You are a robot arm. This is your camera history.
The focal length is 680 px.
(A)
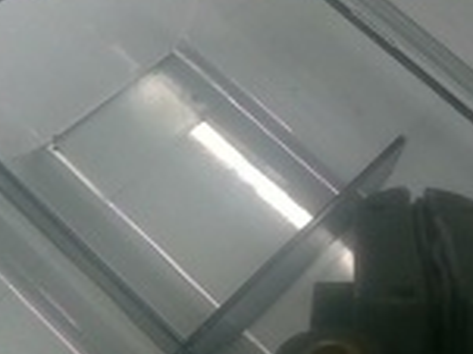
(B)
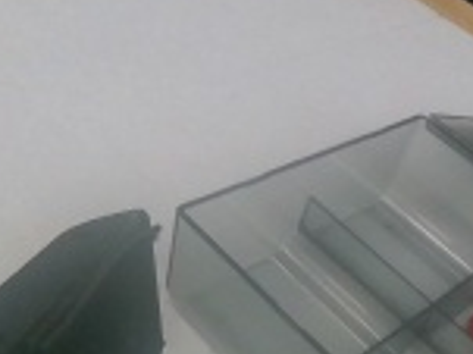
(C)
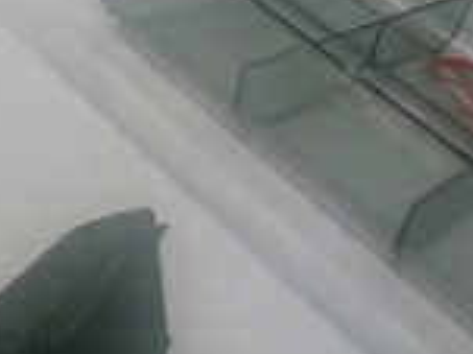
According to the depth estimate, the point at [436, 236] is 6.0 inches from the camera.
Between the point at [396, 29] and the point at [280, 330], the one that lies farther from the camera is the point at [396, 29].
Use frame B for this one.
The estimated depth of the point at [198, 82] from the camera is 13.2 inches.
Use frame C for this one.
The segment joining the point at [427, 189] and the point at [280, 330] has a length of 1.8 inches.
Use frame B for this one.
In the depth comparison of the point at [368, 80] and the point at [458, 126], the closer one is the point at [458, 126].
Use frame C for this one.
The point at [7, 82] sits 7.9 inches from the camera.
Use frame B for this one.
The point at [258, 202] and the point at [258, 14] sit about 8.2 inches from each other.
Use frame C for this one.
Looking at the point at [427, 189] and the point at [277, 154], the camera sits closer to the point at [427, 189].
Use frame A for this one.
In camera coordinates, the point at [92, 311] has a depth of 5.7 inches.
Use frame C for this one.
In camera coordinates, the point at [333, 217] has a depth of 7.1 inches.
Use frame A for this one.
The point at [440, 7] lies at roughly 7.1 inches from the camera.
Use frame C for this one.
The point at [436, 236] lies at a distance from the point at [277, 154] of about 2.1 inches.
